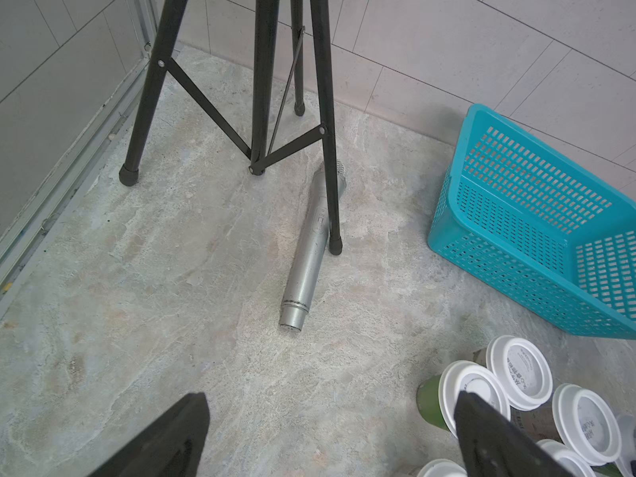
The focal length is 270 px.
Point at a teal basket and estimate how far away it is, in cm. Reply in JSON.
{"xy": [532, 224], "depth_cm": 50.7}
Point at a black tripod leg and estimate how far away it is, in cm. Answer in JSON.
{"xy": [172, 24], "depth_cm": 21.3}
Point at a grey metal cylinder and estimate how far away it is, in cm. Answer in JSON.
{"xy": [313, 239], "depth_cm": 32.6}
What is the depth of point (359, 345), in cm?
32.0
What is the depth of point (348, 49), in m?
0.464
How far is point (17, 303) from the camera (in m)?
0.247
